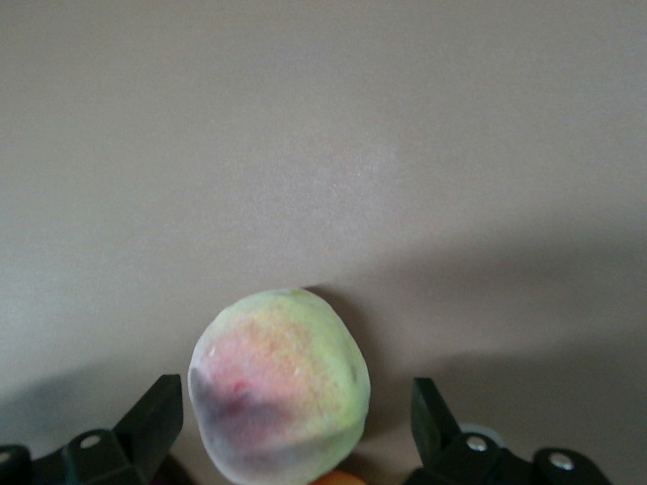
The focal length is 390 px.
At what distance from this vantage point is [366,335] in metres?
0.190

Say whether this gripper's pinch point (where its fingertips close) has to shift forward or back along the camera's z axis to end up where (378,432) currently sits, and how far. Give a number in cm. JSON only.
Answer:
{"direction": "forward", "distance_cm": 2.6}

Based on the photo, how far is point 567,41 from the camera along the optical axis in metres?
0.165

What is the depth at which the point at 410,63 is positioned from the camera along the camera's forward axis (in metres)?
0.182

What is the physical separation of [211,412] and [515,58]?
194 mm

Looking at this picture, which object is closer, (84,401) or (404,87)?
(404,87)

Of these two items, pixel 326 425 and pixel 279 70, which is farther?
pixel 279 70

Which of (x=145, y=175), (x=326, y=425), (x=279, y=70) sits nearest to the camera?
(x=326, y=425)

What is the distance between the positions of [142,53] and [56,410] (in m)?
0.220

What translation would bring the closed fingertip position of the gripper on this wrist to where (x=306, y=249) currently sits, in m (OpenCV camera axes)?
(0.001, -0.057, 0.033)

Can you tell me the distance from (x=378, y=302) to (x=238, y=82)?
134 millimetres

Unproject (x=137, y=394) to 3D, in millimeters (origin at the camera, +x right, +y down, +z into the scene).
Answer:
(-108, 87, 224)

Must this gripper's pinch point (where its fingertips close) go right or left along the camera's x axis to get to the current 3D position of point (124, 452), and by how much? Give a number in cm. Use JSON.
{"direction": "left", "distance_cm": 4.4}

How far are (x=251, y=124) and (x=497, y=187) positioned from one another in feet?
0.408

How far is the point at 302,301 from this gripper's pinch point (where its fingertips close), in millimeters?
35

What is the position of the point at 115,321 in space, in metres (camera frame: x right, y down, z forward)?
(-0.123, 0.045, 0.226)

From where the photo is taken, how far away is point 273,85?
19.9 cm

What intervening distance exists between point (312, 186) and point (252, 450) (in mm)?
119

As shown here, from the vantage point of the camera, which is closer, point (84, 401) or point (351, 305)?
point (351, 305)

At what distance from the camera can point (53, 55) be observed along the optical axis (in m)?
0.233

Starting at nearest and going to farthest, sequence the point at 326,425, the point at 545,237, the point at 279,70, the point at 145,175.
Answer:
the point at 326,425
the point at 545,237
the point at 279,70
the point at 145,175

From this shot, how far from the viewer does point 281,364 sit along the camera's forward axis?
0.144 m

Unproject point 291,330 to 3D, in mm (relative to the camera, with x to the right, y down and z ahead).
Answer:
(-13, 34, 151)

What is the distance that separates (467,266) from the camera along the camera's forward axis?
0.178 metres

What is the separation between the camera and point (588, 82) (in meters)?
0.164

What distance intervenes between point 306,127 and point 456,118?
2.80 inches

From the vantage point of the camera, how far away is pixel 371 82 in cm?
18.7
